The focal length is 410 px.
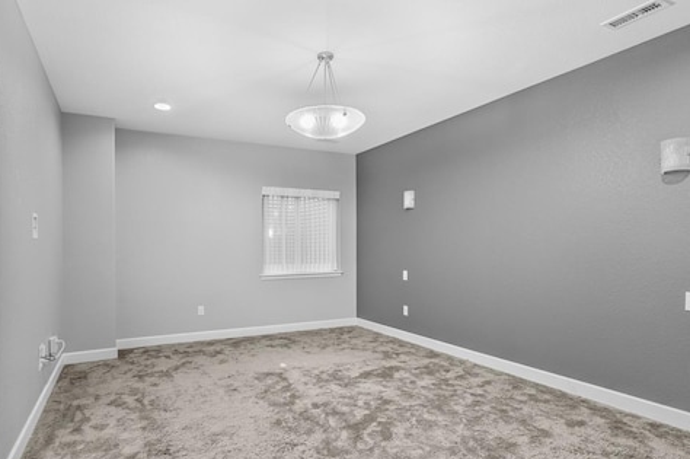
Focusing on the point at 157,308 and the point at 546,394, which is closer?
the point at 546,394

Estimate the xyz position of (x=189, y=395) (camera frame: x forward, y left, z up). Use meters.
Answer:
(3.19, 1.26, -1.35)

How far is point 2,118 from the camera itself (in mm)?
1930

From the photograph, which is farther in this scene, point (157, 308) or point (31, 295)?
point (157, 308)

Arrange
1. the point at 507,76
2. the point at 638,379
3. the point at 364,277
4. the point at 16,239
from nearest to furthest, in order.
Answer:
1. the point at 16,239
2. the point at 638,379
3. the point at 507,76
4. the point at 364,277

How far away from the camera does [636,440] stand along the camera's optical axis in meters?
2.69

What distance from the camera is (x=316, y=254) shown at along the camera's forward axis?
19.7 ft

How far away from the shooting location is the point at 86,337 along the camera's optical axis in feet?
13.5

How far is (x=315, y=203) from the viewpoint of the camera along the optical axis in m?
6.05

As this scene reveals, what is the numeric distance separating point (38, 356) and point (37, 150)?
1.42 meters

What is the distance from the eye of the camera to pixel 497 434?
8.82ft

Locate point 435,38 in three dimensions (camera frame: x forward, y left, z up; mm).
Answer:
(2996, -605, 1299)

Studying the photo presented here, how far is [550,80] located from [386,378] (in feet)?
9.75

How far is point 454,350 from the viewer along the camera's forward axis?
458 cm

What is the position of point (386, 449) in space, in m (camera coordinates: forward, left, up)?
(2.43, -0.24, -1.31)

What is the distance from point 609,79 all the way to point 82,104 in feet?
15.2

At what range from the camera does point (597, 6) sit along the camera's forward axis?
2.72 meters

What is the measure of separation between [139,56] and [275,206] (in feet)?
9.51

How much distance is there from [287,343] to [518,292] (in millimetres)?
2666

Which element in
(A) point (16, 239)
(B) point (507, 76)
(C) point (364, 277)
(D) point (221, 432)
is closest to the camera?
(A) point (16, 239)

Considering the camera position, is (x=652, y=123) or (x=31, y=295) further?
(x=652, y=123)

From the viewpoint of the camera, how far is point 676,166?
2.98 m

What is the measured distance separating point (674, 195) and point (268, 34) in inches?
116
